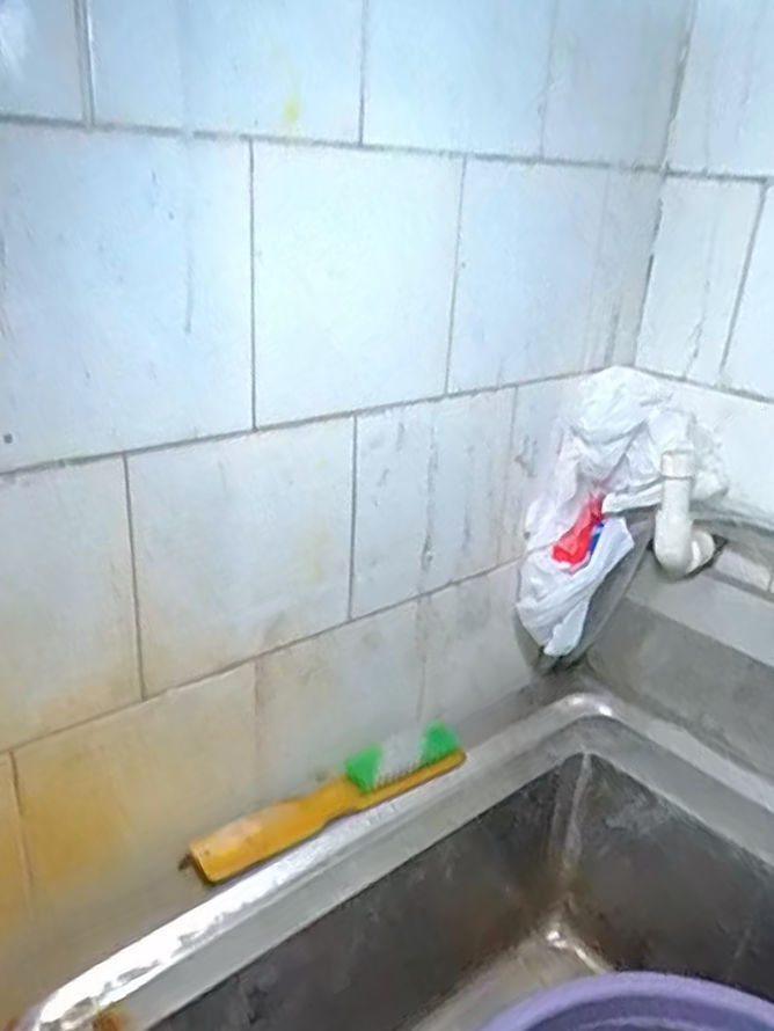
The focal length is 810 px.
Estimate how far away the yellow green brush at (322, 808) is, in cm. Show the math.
Opposite edges: (191, 866), (457, 735)
Real size parallel to the image plane ~ 20.3 cm
Size in the image = sqrt((457 - 191)**2 + (866 - 735)**2) = 297 px
Distance = focal length * real size / size in the image = 810 * 20.3 / 297 = 55.4 cm
